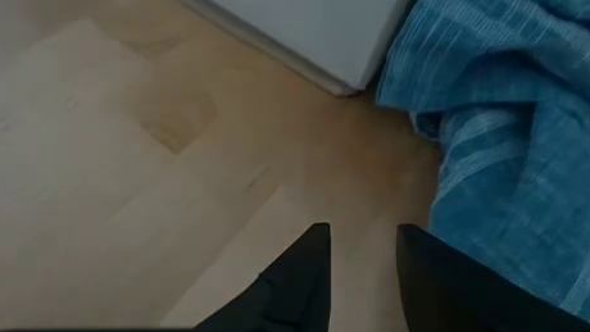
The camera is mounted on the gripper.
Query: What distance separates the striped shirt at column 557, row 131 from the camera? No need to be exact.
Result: The depth is 0.15 m.
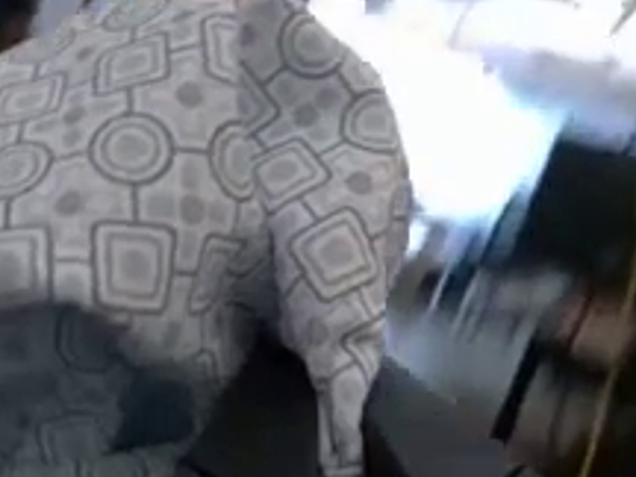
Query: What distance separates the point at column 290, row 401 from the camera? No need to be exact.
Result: The depth is 0.09 m.
